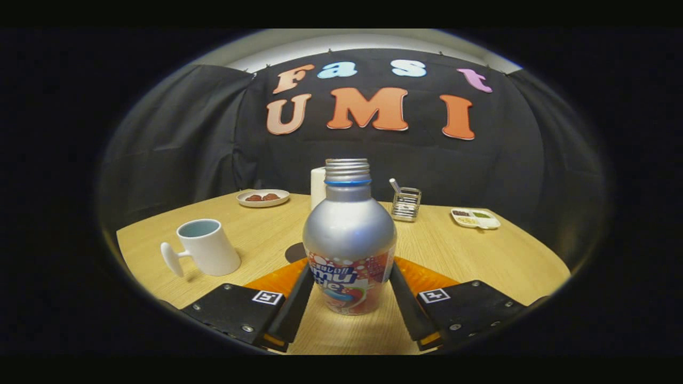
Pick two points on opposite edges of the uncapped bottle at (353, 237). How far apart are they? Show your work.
Physical span: about 6.0 cm
Opposite edges: (302, 237), (396, 237)
Span in the image = 396 - 302 = 94 px
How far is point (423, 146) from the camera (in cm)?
74.8
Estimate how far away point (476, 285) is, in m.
0.067
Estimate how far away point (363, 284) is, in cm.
10.6
